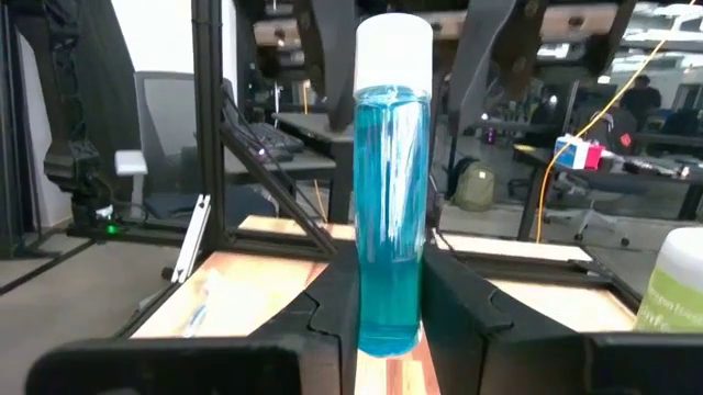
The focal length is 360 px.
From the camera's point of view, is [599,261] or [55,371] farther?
[599,261]

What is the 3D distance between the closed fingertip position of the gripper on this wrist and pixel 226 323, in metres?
0.43

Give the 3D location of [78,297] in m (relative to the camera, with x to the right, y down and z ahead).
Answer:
(-1.418, 0.509, 1.780)

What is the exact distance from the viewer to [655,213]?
3421 mm

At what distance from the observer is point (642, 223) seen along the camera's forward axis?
3.41 meters

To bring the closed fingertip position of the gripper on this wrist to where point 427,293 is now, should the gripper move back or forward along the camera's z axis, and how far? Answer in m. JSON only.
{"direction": "back", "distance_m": 0.021}

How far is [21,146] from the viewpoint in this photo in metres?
2.08

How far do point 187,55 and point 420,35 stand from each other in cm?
316.1

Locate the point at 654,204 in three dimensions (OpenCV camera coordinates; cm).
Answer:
(284.8, 7.0, 339.8)

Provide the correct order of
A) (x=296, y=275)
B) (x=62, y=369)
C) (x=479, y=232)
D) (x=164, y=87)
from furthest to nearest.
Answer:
(x=479, y=232)
(x=164, y=87)
(x=296, y=275)
(x=62, y=369)

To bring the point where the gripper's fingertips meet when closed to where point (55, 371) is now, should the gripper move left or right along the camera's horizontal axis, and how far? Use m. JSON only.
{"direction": "left", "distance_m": 0.040}

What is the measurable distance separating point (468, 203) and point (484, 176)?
1.012 ft

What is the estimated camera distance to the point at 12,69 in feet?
6.25

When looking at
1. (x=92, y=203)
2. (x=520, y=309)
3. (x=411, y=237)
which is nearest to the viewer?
(x=520, y=309)

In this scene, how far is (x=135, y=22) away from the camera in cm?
261.2

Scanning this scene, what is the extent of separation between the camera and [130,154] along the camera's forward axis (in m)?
1.41

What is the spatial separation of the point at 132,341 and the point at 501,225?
134.76 inches

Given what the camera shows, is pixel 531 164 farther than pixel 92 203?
Yes

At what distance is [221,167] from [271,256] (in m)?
0.18

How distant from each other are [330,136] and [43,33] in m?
0.75

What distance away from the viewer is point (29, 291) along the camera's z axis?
1793 mm

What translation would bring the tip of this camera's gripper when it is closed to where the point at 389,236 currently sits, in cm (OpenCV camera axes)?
(-0.3, -0.8, -1.6)

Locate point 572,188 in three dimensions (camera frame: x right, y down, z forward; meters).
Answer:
(1.951, -0.084, 3.225)

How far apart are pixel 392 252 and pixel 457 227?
3.13 m

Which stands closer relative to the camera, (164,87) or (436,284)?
(436,284)

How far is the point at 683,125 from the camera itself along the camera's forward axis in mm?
3358

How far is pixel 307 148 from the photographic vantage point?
4.154ft
